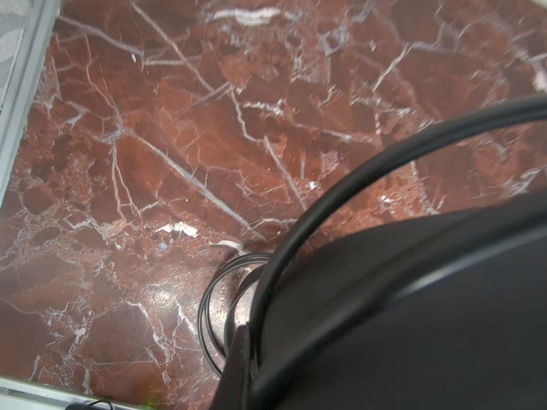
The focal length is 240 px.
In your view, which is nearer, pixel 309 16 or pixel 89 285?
pixel 89 285

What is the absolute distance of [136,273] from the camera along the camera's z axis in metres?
0.307

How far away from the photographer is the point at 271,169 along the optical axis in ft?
1.089

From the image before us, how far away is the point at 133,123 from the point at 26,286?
238 millimetres

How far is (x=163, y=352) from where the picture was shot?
31.8 cm

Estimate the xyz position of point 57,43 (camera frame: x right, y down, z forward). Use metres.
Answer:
(-0.268, -0.187, 0.278)

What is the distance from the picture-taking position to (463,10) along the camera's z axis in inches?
14.60

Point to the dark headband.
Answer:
[435, 324]

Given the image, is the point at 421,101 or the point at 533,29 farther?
the point at 533,29

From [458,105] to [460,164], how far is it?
0.270 ft

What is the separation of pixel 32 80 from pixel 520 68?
0.690 metres

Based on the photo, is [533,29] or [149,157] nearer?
[149,157]

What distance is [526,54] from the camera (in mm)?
393

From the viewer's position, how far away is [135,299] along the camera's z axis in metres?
0.308

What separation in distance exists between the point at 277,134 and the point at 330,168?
0.089m

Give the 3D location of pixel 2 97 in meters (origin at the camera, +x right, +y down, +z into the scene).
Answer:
(-0.381, -0.140, 0.309)

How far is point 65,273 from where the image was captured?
11.47 inches

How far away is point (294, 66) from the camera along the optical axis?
1.086 feet
